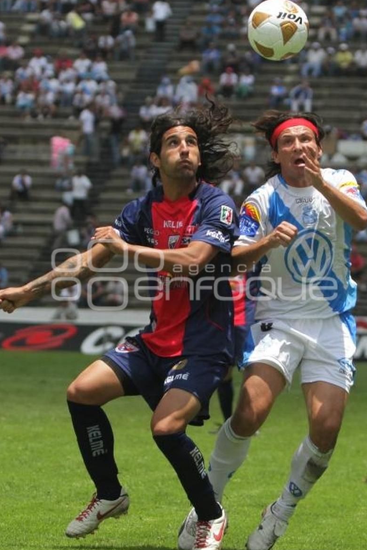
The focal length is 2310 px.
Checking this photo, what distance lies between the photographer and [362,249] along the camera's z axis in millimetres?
57091

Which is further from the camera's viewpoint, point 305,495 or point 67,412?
point 67,412

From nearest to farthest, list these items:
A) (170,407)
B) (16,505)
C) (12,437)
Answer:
1. (170,407)
2. (16,505)
3. (12,437)

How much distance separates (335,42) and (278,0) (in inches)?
1963

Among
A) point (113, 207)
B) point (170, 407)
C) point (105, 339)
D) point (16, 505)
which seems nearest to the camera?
point (170, 407)

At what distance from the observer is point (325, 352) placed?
14.4 metres

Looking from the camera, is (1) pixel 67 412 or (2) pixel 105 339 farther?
(2) pixel 105 339

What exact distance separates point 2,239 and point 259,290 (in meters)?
47.5

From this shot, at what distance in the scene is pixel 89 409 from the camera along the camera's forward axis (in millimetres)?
14243

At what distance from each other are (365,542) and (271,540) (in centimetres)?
96

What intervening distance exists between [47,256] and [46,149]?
6784 mm

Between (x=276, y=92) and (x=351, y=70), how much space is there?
11.9ft

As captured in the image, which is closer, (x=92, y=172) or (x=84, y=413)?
(x=84, y=413)

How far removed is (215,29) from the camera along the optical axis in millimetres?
71683

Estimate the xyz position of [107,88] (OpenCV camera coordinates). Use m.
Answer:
(-2.27, -5.56, 69.00)

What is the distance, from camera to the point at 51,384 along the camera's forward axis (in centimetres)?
3606

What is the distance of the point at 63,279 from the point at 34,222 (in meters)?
48.7

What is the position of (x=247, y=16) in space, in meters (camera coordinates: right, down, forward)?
(1.95, -7.89, 70.56)

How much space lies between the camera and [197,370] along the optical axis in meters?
13.9

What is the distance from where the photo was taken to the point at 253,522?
16.5 metres

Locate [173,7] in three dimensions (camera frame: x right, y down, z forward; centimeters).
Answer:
(-32, -875, 7543)

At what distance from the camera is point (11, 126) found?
6969 centimetres

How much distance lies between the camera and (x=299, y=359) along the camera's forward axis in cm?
1451
